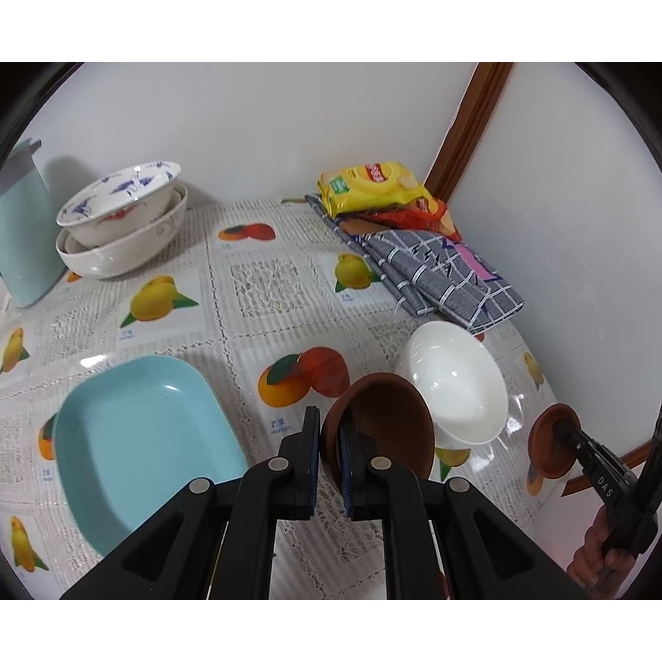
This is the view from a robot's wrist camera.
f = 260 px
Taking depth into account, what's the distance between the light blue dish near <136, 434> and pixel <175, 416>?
~4 centimeters
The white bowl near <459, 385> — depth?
~24 centimeters
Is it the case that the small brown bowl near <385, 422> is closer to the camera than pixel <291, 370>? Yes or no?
Yes
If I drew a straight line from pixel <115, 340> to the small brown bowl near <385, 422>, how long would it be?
~25 centimeters
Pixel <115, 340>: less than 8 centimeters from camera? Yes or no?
No
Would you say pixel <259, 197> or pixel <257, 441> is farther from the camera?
Pixel <259, 197>
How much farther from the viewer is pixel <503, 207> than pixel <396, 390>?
~29 centimeters
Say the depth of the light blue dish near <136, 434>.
~15 centimeters
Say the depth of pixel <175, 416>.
~16 centimeters
